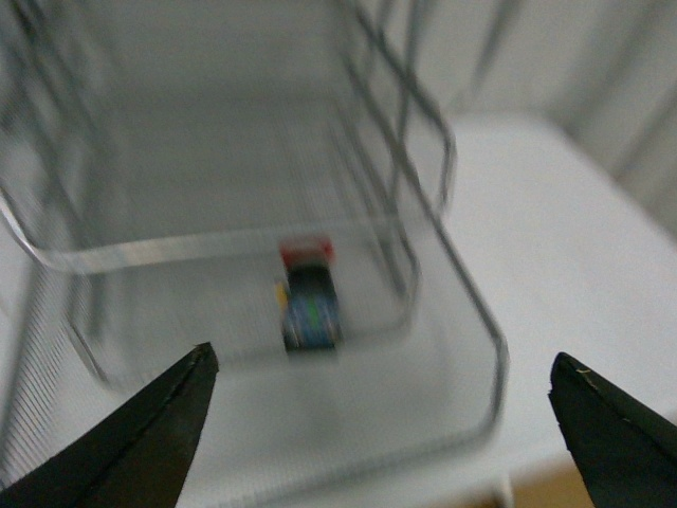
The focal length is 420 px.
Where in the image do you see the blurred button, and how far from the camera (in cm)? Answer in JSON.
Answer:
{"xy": [309, 301], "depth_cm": 27.4}

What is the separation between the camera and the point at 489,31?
53.2 centimetres

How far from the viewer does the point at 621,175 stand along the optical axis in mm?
631

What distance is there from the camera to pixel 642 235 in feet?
1.825

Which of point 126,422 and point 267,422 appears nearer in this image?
point 126,422

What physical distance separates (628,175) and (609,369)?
1.179 feet

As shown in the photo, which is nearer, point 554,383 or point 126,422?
point 126,422

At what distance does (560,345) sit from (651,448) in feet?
1.269

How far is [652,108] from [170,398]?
71.6 cm

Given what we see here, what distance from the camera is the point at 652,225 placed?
1.885 feet

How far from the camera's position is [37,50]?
13.07 inches

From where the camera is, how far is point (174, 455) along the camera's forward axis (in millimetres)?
82

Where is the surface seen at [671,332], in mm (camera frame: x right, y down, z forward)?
(357, 78, 448)

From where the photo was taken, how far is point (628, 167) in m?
0.619

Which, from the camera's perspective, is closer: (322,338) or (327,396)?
(322,338)

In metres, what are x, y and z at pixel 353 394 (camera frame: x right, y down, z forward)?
(0.013, 0.112, 0.351)

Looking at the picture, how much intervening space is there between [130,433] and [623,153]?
0.742m

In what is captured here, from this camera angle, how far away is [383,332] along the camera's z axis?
0.389m
